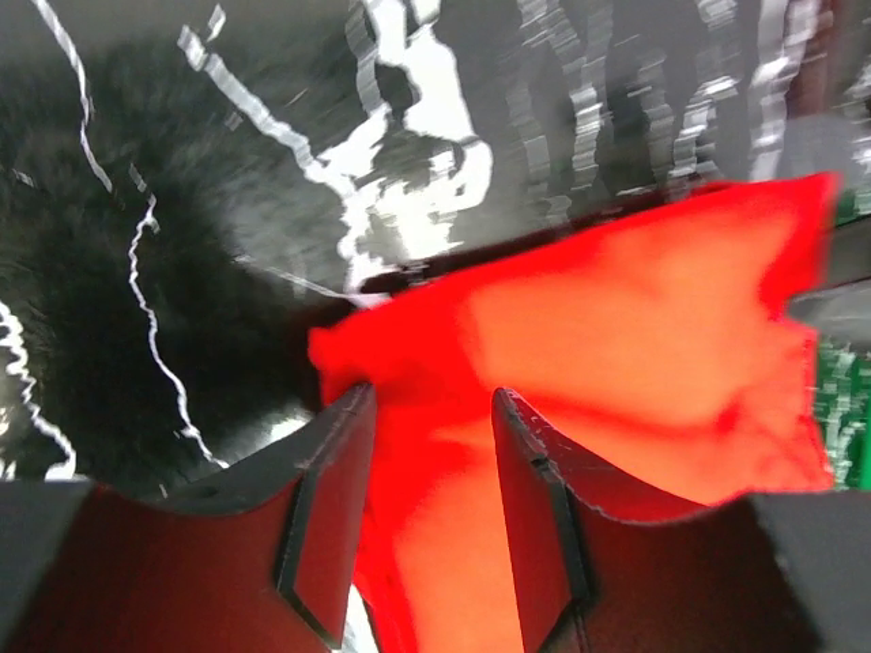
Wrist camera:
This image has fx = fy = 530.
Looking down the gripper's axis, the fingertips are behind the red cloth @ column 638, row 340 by 2 inches.
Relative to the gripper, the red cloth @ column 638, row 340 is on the right.
